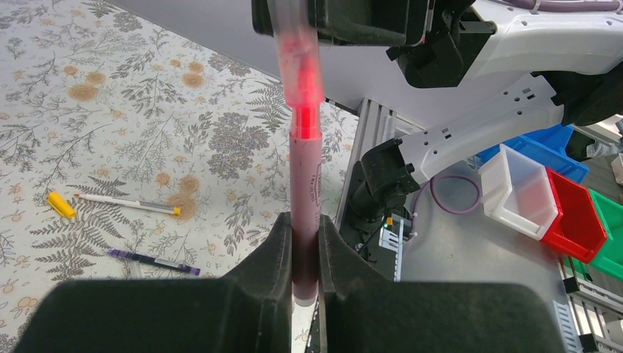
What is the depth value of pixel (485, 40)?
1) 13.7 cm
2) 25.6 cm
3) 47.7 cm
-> 2
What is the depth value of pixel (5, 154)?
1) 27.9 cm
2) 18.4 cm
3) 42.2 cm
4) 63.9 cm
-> 3
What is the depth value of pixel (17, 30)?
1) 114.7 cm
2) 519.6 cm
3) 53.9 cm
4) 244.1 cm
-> 3
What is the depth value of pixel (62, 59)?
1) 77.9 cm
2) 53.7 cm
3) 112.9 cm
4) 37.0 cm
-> 2
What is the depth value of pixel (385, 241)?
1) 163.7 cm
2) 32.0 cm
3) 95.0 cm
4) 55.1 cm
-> 4
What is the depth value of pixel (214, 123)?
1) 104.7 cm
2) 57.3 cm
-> 2
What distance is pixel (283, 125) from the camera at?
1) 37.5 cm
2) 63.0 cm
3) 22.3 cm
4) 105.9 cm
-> 2
